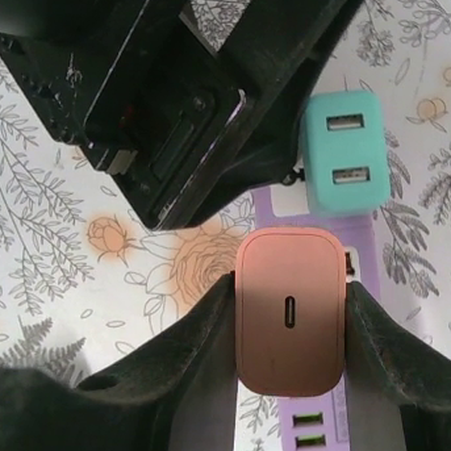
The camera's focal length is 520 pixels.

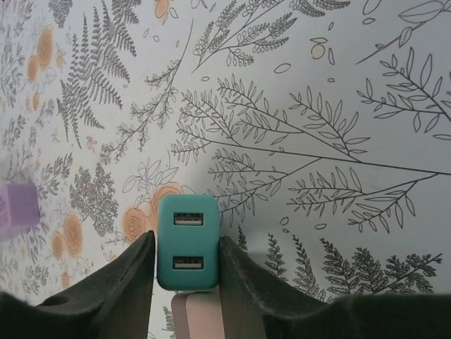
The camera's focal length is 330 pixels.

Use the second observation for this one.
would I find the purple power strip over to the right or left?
left

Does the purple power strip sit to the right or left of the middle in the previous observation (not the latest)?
right

